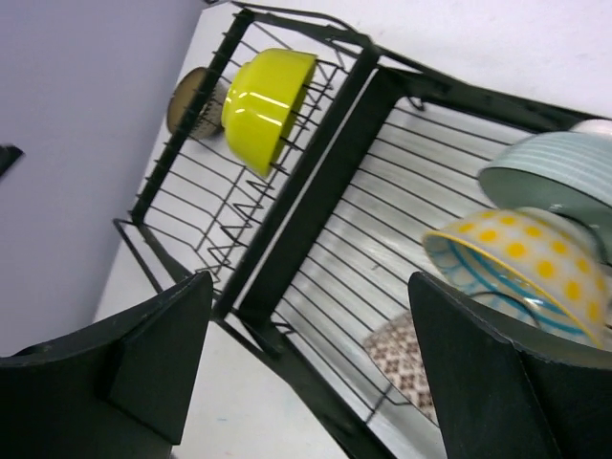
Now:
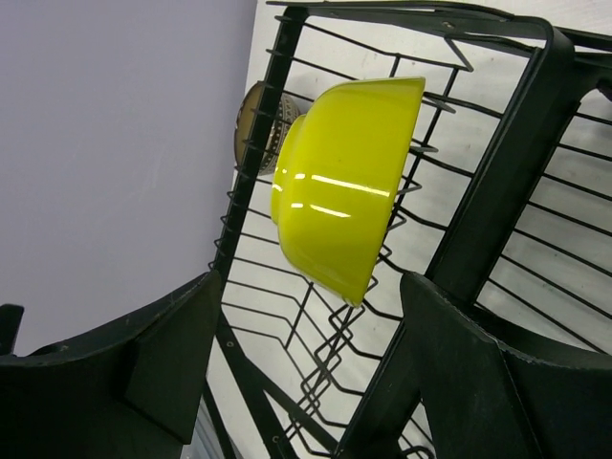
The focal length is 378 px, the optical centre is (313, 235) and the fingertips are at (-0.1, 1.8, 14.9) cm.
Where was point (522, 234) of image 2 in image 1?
[365, 172]
